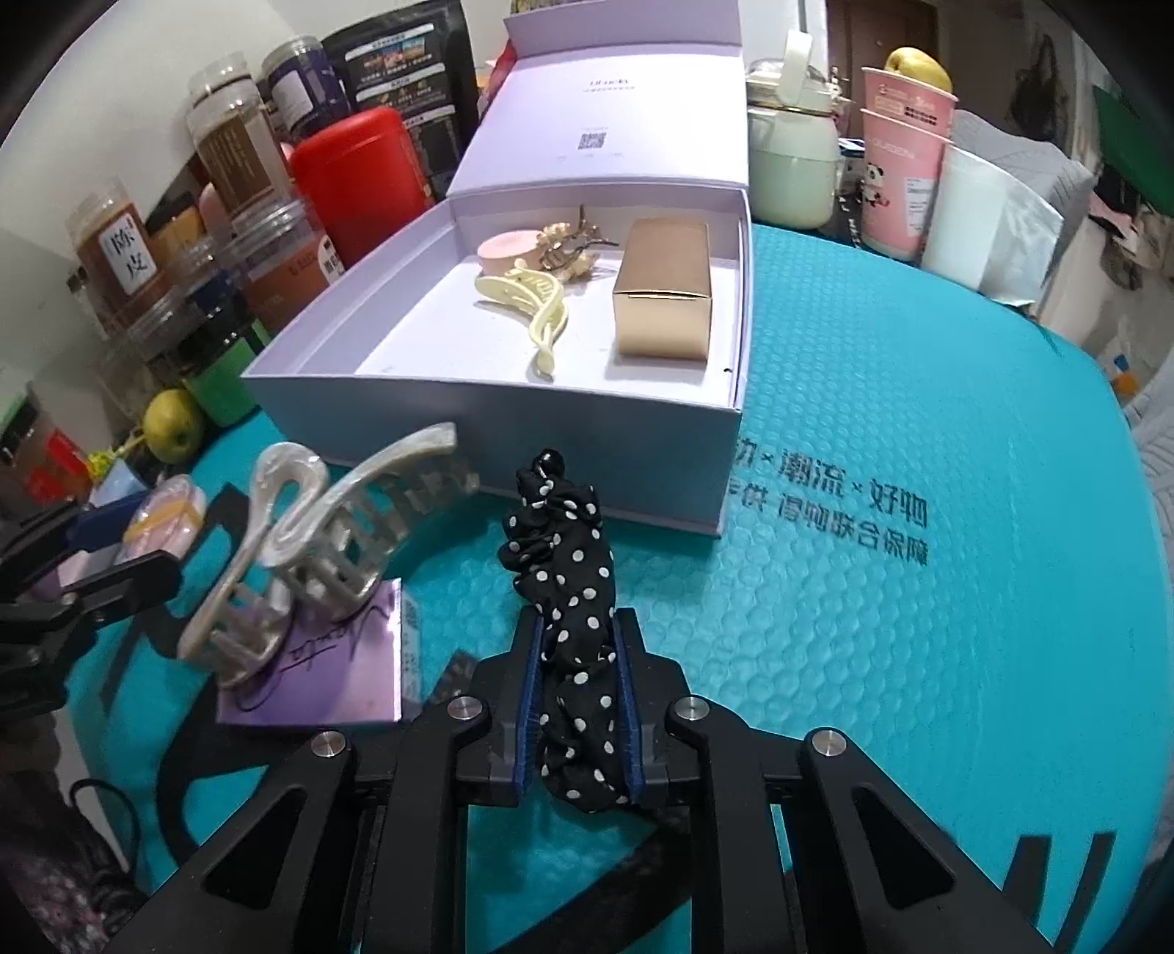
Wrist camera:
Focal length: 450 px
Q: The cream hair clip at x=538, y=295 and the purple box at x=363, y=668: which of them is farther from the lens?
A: the cream hair clip
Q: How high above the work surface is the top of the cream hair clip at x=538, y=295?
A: 2.2 cm
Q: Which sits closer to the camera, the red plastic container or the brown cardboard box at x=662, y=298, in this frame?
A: the brown cardboard box
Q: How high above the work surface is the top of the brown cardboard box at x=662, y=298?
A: 4.0 cm
